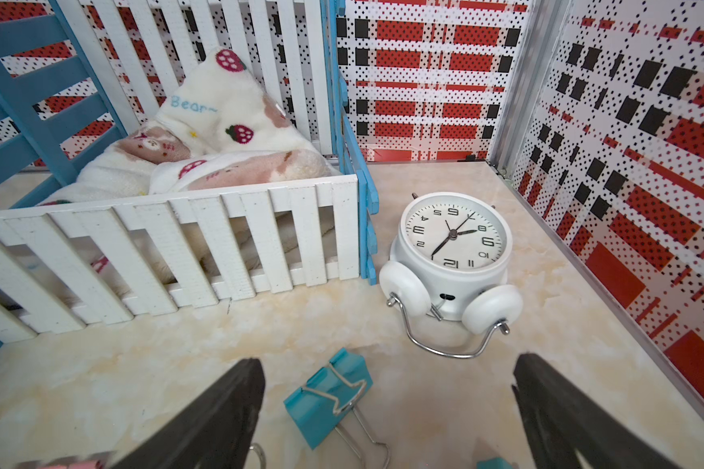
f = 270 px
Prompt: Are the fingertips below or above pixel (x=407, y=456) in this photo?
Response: In the photo, the fingertips are above pixel (x=407, y=456).

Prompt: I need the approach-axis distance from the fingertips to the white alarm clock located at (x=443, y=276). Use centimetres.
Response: Approx. 11.2 centimetres.

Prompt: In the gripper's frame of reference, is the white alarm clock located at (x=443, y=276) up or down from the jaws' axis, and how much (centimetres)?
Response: The up/down move of the end effector in its own frame that lines it up with the white alarm clock located at (x=443, y=276) is 4.3 centimetres down.

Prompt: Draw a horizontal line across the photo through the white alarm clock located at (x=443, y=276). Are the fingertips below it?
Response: Yes.

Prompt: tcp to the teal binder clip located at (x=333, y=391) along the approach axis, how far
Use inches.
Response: 1.8 inches in the pointing direction.

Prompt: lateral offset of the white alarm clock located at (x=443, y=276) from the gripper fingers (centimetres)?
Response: For the white alarm clock located at (x=443, y=276): 4.5 centimetres to the right.

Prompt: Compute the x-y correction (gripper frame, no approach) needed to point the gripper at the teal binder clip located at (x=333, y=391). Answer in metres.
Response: The alignment correction needed for the teal binder clip located at (x=333, y=391) in the gripper's own frame is 0.034 metres to the left and 0.077 metres down.

